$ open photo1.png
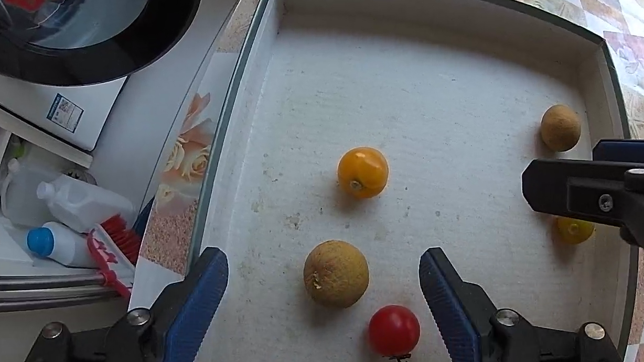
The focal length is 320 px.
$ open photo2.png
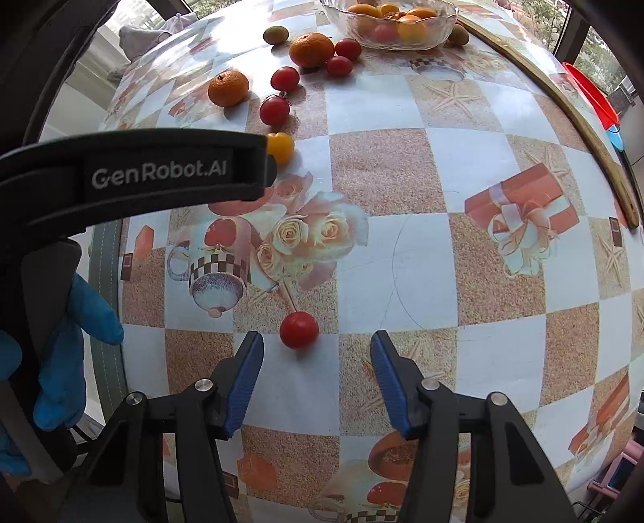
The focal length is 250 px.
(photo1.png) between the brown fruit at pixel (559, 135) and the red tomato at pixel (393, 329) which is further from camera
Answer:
the brown fruit
